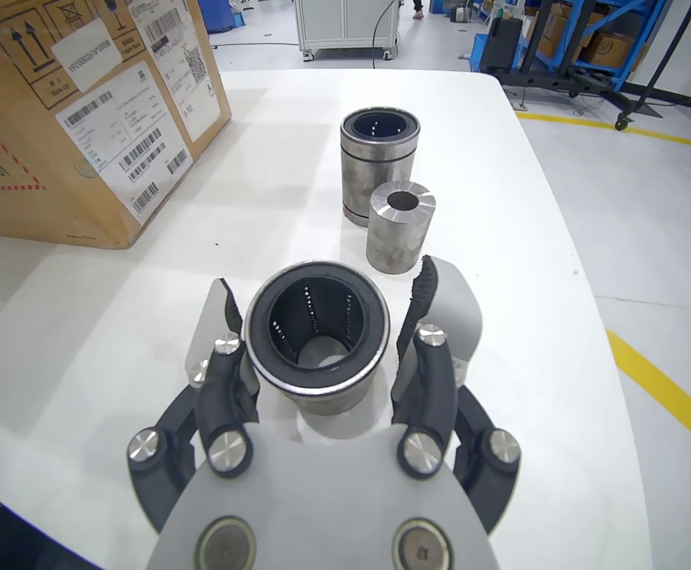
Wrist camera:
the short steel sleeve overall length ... 0.061 meters
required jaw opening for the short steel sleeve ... 0.035 meters
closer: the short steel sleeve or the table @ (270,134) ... the short steel sleeve
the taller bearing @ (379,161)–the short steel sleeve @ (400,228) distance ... 0.048 meters
